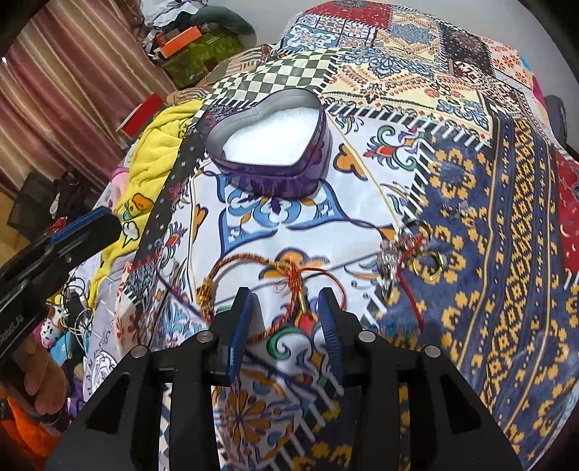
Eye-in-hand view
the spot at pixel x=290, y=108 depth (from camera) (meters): 0.17
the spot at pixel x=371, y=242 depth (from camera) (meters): 0.13
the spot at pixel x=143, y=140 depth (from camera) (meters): 0.41
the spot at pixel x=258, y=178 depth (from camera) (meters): 0.15
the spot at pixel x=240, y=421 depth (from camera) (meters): 0.09
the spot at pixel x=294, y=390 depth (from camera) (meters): 0.10
